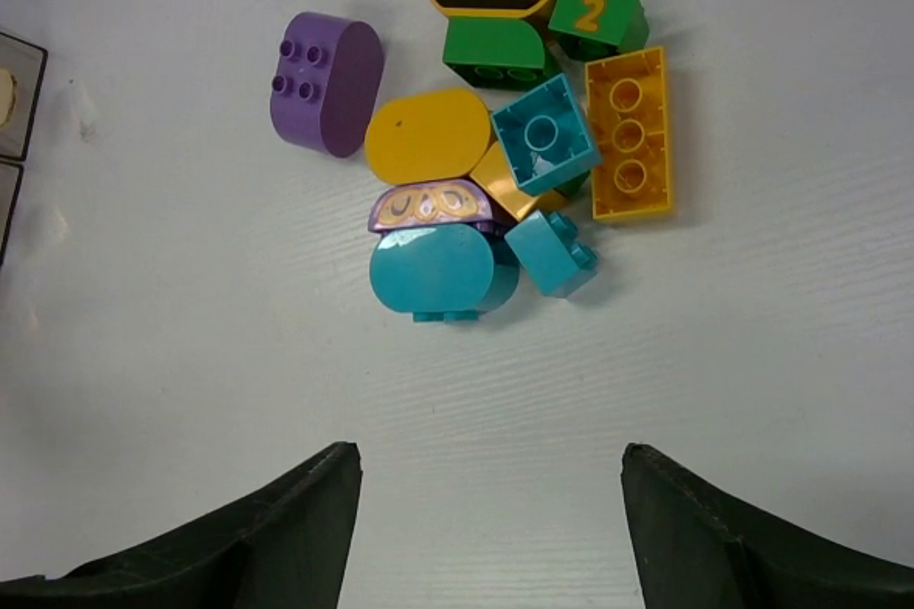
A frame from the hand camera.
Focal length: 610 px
- Someone who gets it right says the purple brick at column 329, row 70 is on which side of the gripper in the camera view, left or right?
- Left
- If I tell a helper to swap the purple brick at column 329, row 70 with the teal square plastic brick at column 543, row 131, in which direction would they carry the teal square plastic brick at column 543, row 131 across the image, left or right?
- Left
